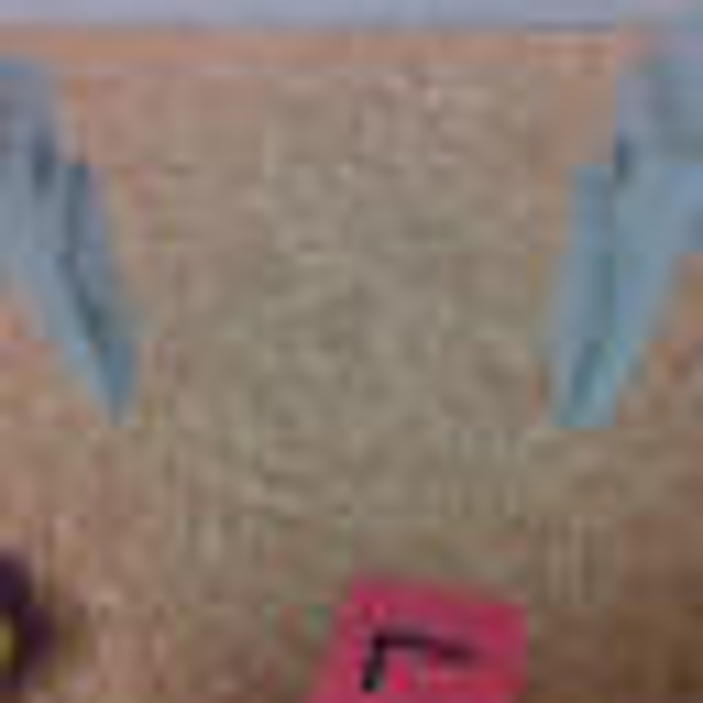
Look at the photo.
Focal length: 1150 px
Along the camera's viewing axis, pixel (x=466, y=82) is 376 mm out.
Along the camera's viewing axis, pixel (x=148, y=576) is 268 mm out.
Comparing how far pixel (x=5, y=697) and pixel (x=258, y=203) are from the camera, the farther is pixel (x=258, y=203).
The nearer to the camera, of pixel (x=499, y=631) and pixel (x=411, y=466), is pixel (x=499, y=631).
Measured from the camera, pixel (x=258, y=543) is 272 mm away.
